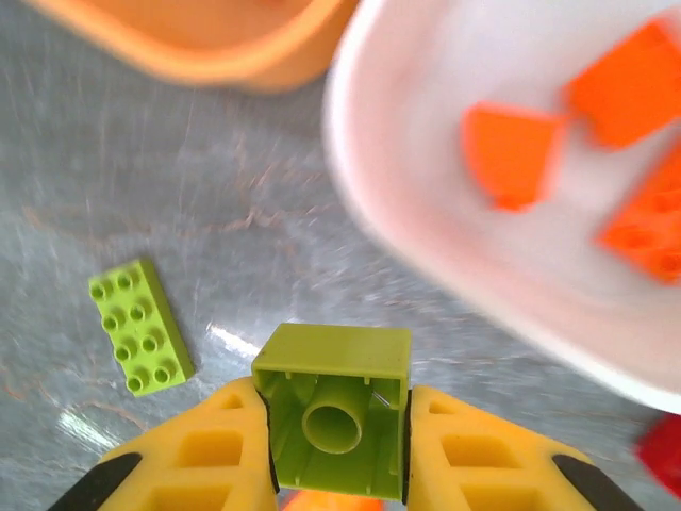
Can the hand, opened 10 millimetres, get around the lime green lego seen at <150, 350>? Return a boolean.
False
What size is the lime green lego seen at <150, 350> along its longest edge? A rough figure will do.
Around 62 millimetres.
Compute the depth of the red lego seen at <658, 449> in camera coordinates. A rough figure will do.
Around 165 millimetres.
